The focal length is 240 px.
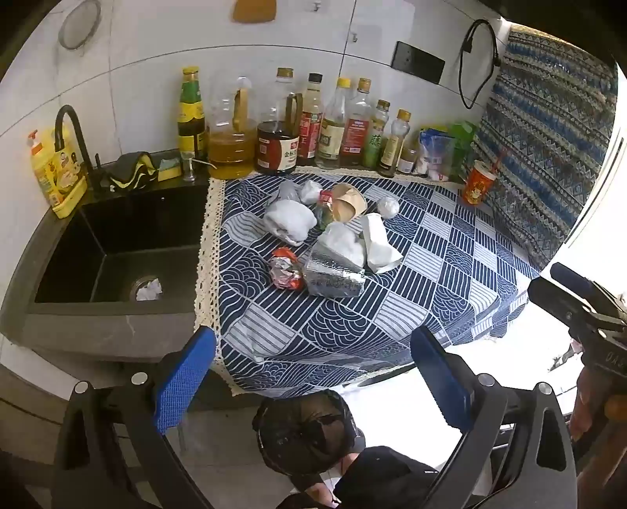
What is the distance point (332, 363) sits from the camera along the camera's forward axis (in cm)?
44.5

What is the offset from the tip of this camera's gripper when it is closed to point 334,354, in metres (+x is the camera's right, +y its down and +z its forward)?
(0.030, 0.105, 0.214)

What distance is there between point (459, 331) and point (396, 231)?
0.269m

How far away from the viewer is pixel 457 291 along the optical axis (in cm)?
40.1

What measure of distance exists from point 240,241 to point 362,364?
1.161 ft

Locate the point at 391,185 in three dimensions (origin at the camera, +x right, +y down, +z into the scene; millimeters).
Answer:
(206, -205, 610)

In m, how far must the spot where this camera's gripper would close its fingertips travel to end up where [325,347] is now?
0.200

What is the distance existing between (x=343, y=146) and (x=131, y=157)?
55.5cm

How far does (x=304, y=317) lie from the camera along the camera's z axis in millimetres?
323

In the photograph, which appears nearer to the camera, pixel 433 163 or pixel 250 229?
pixel 250 229

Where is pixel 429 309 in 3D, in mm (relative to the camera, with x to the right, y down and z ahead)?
(189, 79, 361)

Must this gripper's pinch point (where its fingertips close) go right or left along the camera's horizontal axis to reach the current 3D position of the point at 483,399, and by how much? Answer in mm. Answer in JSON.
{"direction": "right", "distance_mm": 58}

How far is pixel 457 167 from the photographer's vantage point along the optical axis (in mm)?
725

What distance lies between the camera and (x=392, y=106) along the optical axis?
56.6cm

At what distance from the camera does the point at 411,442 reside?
0.891 meters

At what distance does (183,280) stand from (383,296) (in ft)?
1.537

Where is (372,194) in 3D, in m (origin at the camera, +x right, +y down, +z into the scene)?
(0.140, -0.162, 0.560)

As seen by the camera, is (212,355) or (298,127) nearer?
(212,355)

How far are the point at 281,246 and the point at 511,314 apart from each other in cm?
75.1

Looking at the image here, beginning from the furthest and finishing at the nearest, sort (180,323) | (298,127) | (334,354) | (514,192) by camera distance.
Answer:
1. (514,192)
2. (298,127)
3. (334,354)
4. (180,323)

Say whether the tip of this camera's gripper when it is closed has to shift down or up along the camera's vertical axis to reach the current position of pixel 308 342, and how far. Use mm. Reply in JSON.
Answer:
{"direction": "down", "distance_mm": 71}

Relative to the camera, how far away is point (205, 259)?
0.354m

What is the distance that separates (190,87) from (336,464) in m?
0.971

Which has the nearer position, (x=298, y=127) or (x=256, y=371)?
(x=256, y=371)

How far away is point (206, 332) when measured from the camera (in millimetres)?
102

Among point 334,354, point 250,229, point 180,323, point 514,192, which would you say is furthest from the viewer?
point 514,192

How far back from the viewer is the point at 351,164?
643 millimetres
